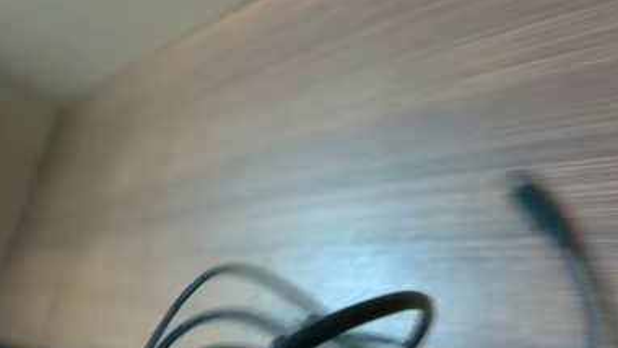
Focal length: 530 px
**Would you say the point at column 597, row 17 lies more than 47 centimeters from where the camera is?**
no

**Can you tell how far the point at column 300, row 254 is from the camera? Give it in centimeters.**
About 37.5 centimeters from the camera.

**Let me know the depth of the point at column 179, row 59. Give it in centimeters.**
I'd estimate 63.4 centimeters.

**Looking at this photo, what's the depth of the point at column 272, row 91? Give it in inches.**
Around 18.8 inches.

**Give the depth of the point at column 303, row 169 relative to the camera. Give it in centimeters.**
Depth: 40.8 centimeters.

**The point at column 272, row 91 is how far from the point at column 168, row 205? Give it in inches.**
I get 6.2 inches.

